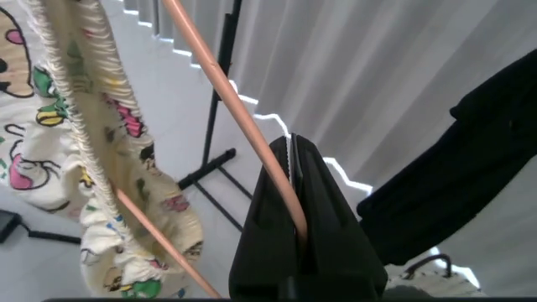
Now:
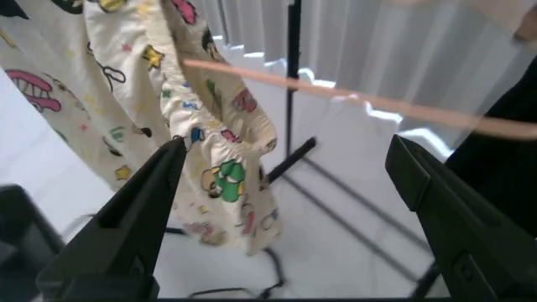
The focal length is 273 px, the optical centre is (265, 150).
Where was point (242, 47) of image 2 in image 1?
[172, 41]
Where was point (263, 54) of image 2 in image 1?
[191, 54]
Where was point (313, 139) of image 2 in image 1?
[233, 150]
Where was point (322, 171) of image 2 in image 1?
[237, 184]
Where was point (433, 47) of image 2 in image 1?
[349, 84]
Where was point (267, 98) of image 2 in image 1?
[191, 101]
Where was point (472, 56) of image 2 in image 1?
[378, 99]
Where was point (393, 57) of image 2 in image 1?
[316, 85]
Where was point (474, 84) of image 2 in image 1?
[377, 123]
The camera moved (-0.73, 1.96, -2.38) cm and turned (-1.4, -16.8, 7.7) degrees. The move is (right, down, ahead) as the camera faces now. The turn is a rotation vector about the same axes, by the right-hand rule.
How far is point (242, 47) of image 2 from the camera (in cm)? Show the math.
In image 1: (172, 41)
Lens distortion: small
Corrected for the turn = (172, 41) rotated by (1.4, 16.8, -7.7) degrees = (241, 48)
Disparity in x = 241 − 242 = -1 px, too small to triangulate
Depth ≈ 195.7 cm
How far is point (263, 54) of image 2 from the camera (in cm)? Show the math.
In image 1: (191, 54)
Lens distortion: small
Corrected for the turn = (191, 54) rotated by (1.4, 16.8, -7.7) degrees = (260, 56)
Disparity in x = 260 − 263 = -3 px, too small to triangulate
Depth ≈ 188.5 cm
